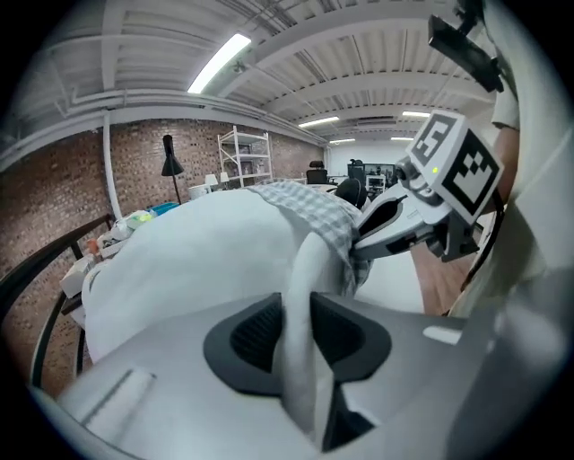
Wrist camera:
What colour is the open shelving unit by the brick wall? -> The shelving unit is white.
what depth is the black floor lamp at (x=169, y=162) at
(in meters) -> 0.54
Hey, which is nearer the camera, the point at (x=273, y=153) or the point at (x=374, y=172)? -> point at (x=273, y=153)
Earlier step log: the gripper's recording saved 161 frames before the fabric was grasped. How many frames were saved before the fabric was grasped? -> The recording saved 161 frames before the fabric was grasped.
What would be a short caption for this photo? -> Grippers handling bedding in a workshop
checking depth order, the point at (x=319, y=145) or the point at (x=413, y=234) nearer the camera? -> point at (x=413, y=234)
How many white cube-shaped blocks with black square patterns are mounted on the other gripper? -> There is one patterned cube.
